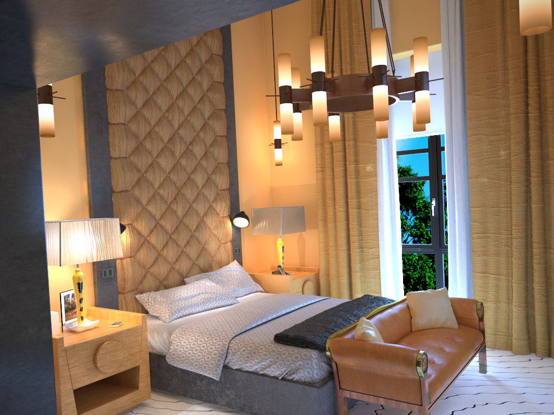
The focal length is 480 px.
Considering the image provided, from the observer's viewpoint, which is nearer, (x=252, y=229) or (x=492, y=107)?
(x=492, y=107)

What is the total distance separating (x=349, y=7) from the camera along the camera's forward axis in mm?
5182

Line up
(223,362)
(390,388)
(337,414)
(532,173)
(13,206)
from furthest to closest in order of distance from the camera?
(532,173)
(223,362)
(337,414)
(390,388)
(13,206)

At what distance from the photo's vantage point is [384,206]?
5076 mm

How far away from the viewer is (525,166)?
167 inches

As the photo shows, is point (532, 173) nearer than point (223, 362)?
No

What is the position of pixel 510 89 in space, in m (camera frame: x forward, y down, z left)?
(4.27, -1.14, -2.08)

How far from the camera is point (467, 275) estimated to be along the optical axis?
4.63 metres

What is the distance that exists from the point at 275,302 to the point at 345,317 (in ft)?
2.57

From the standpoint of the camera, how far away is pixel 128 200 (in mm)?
4196

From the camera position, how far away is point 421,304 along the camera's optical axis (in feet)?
12.9

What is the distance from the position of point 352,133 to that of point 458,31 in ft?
4.62

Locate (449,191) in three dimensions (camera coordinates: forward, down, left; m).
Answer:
(4.74, -0.26, -1.71)

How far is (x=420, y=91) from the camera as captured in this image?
3016mm

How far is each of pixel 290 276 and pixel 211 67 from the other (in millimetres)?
2388

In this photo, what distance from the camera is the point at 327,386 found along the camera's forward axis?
303cm

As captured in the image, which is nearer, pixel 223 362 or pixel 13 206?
pixel 13 206

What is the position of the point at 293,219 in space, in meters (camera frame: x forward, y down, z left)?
(5.38, 0.02, -0.19)

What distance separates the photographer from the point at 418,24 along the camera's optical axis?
4.92m

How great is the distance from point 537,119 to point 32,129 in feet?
12.9

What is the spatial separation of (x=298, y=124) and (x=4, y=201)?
2051 millimetres

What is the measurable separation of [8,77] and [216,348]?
215 centimetres

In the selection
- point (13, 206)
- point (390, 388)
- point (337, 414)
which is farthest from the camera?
point (337, 414)
